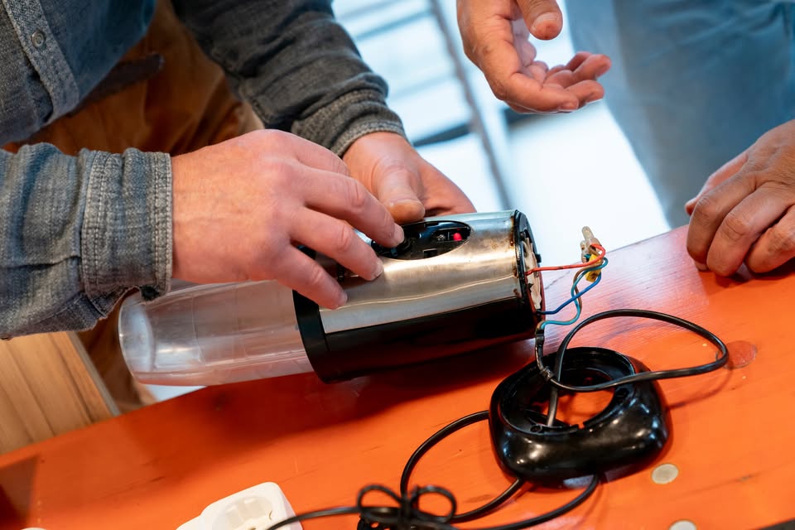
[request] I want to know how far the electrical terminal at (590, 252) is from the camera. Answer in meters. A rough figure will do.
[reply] 0.72 m.
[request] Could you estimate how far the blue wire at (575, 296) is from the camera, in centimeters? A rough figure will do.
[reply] 71 cm.
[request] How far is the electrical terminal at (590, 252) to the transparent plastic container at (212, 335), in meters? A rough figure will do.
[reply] 0.26 m.
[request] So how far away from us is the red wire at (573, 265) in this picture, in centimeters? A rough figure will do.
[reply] 71 cm.
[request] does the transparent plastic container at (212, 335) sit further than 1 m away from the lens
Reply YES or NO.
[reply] NO.
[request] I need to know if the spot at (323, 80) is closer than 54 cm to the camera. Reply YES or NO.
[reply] NO.
